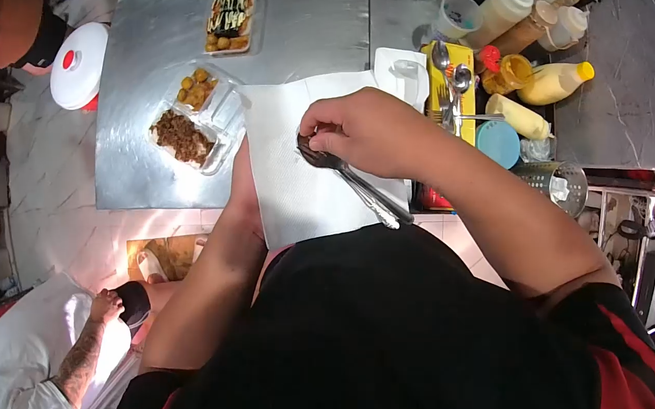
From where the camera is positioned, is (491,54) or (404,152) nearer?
(404,152)

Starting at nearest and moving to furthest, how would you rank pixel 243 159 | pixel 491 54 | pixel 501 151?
pixel 243 159
pixel 491 54
pixel 501 151

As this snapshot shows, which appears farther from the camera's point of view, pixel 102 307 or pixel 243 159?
pixel 102 307

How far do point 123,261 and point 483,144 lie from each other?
1.568m

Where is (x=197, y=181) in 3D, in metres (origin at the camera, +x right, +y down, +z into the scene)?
(-0.285, -0.056, 0.652)

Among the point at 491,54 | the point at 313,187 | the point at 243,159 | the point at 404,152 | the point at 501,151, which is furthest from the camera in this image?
the point at 501,151

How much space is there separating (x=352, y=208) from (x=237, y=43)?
1.479ft

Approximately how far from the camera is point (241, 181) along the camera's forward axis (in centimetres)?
36.1

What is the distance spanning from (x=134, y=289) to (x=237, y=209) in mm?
814

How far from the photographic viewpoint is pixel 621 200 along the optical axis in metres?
1.082

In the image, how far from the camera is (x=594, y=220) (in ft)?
4.280

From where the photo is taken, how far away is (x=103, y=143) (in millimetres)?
604

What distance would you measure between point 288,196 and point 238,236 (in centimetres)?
7.7

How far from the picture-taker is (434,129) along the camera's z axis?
0.292 metres

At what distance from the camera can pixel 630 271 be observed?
108.5 centimetres

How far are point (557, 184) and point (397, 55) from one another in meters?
0.436

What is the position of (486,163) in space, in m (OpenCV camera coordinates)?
(0.155, -0.044, 0.283)

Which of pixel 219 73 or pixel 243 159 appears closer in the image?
pixel 243 159

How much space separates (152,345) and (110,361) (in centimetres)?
53.3

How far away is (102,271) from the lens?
1280 mm

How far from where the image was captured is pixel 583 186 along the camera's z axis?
1.657 feet

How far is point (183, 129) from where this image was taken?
1.946 ft

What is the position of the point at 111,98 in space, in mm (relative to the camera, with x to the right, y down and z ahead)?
(-502, -258, 579)
